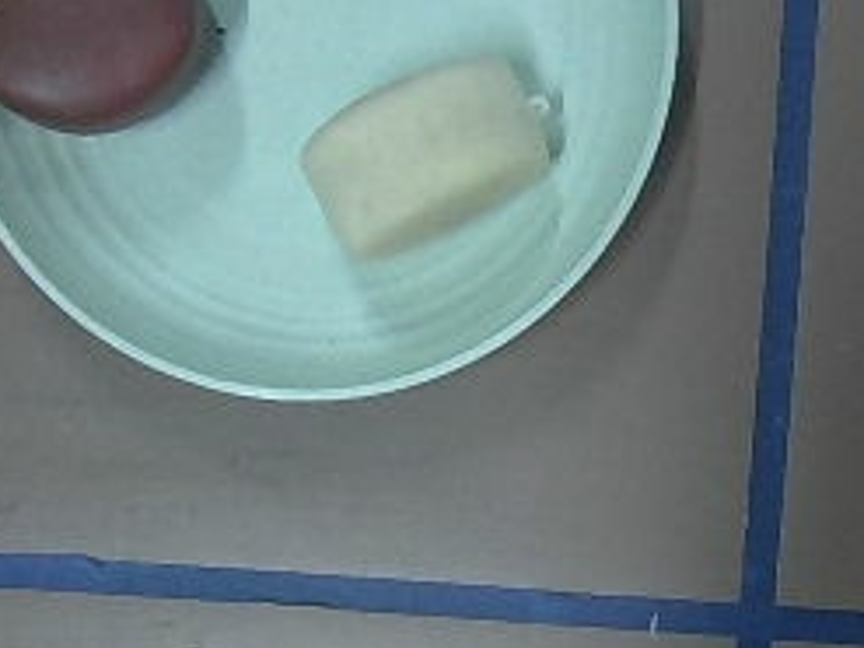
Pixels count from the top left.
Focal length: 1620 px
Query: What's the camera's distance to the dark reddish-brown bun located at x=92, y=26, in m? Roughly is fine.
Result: ~0.42m
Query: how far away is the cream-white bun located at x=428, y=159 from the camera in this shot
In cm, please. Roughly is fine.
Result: ~42cm
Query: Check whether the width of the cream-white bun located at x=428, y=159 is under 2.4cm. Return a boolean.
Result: False
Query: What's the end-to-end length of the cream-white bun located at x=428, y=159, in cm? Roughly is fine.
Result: ~7cm
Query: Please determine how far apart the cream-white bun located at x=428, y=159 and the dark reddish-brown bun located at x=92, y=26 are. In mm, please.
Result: ~92mm
